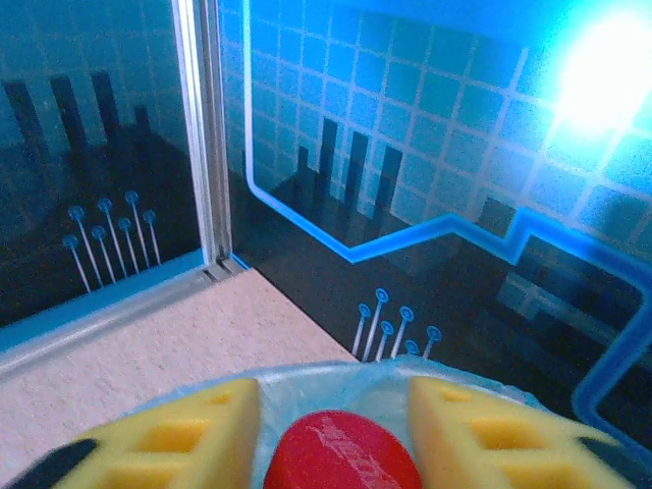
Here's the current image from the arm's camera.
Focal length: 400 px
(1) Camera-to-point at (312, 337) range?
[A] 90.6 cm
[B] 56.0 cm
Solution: [B] 56.0 cm
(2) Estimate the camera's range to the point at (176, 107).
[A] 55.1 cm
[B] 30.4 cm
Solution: [A] 55.1 cm
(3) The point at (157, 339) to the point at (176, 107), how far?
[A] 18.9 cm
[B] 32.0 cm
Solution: [B] 32.0 cm
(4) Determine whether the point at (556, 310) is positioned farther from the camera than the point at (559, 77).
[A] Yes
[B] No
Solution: [A] Yes
